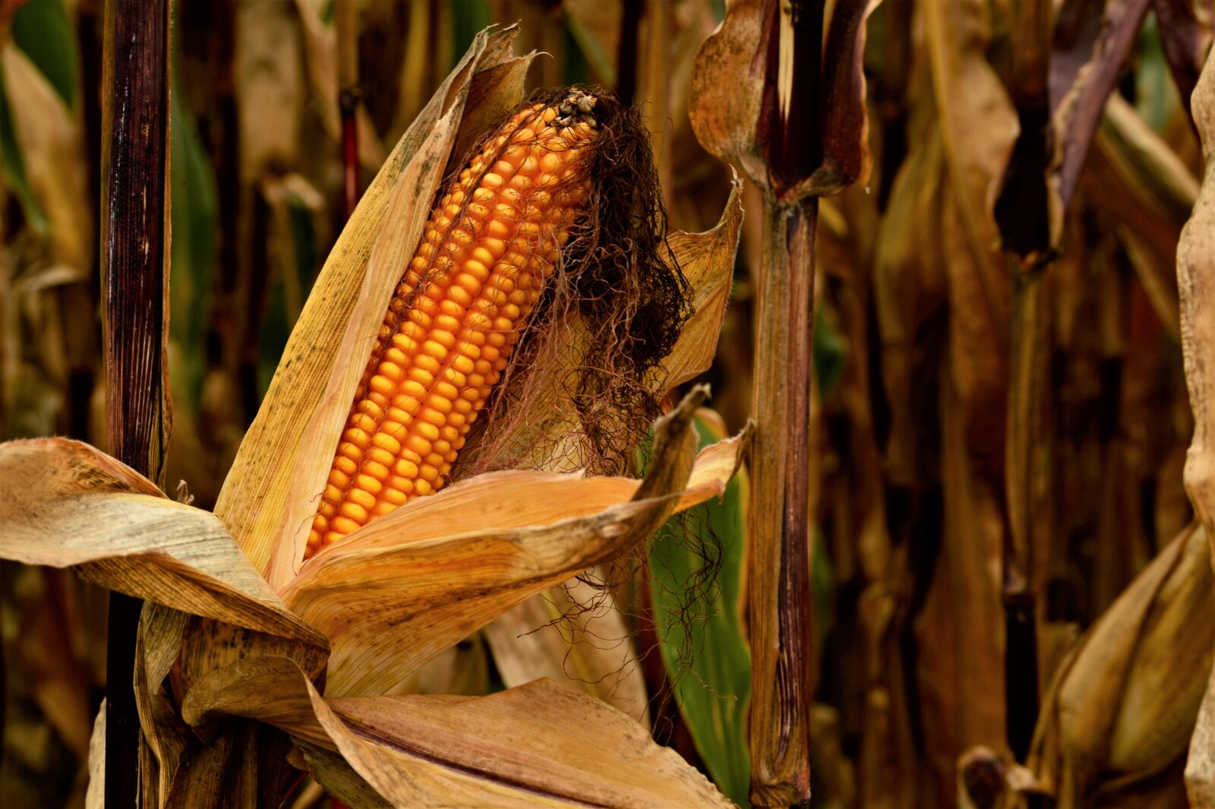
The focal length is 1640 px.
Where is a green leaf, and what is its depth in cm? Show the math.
Position in the image: (708, 627)
Endpoints: (698, 415), (730, 798)
Size in pixels = √((730 - 698)² + (798 - 415)²) = 384 px
True size ≈ 15.6 cm
Depth = focal length × true size / size in pixels = 1640 × 15.6 / 384 = 66.6 cm
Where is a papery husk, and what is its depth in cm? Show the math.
Position in the image: (351, 317)
Endpoints: (244, 551), (487, 36)
Size in pixels = √((487 - 244)² + (551 - 36)²) = 569 px
True size ≈ 18.5 cm
Depth = focal length × true size / size in pixels = 1640 × 18.5 / 569 = 53.3 cm
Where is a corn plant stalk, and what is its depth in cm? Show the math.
Position in the image: (783, 503)
Endpoints: (777, 804), (787, 206)
Size in pixels = √((787 - 777)² + (804 - 206)²) = 598 px
True size ≈ 19.6 cm
Depth = focal length × true size / size in pixels = 1640 × 19.6 / 598 = 53.8 cm
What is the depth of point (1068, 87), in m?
0.755
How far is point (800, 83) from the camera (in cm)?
55.0
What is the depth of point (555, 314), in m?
0.559
